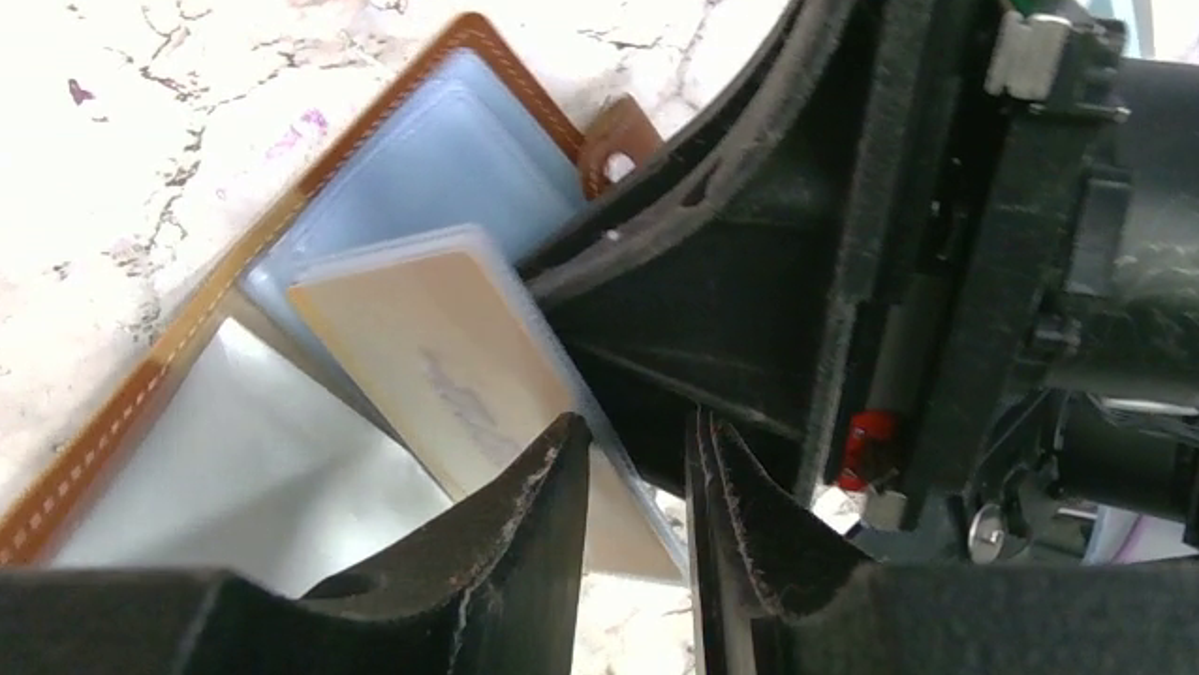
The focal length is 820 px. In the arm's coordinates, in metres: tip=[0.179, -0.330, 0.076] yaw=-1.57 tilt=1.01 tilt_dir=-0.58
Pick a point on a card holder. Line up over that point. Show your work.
Card holder: pixel (222, 326)
Going straight down, the gripper lands at: (622, 425)
Error right in the image ~ -0.053 m
Error up in the image ~ 0.018 m
Image right, in the arm's axes = (cos(yaw), sin(yaw)) = (cos(-1.57), sin(-1.57)) = (0.001, -1.000)
Image up, in the arm's axes = (-sin(yaw), cos(yaw)) = (1.000, 0.001)
Move = error right * image right + error up * image up = -0.053 * (0.001, -1.000) + 0.018 * (1.000, 0.001) = (0.018, 0.053) m
New position = tip + move = (0.179, -0.330) + (0.018, 0.053) = (0.197, -0.277) m
Distance to move = sqrt(0.018**2 + 0.053**2) = 0.056 m
Lined up to begin with (within 0.02 m)? 0.056 >= 0.02, so no
